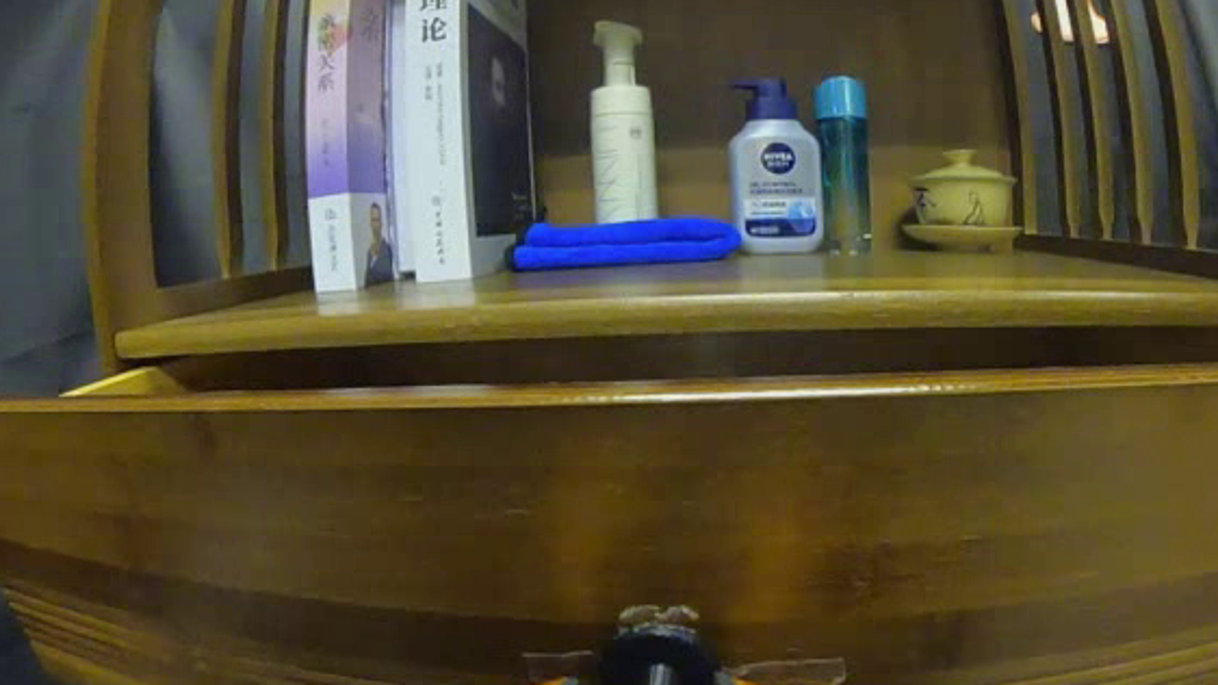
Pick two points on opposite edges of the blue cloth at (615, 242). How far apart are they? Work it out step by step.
True size: about 13.0 cm
Opposite edges: (516, 248), (734, 237)
Size in pixels = sqrt((734 - 516)^2 + (248 - 237)^2) = 218 px
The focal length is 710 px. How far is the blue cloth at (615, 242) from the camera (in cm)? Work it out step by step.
Depth = focal length * true size / size in pixels = 710 * 13.0 / 218 = 42.3 cm
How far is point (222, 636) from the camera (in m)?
0.17
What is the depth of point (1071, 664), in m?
0.15
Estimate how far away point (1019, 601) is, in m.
0.14
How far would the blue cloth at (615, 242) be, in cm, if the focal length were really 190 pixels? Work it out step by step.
Depth = focal length * true size / size in pixels = 190 * 13.0 / 218 = 11.3 cm
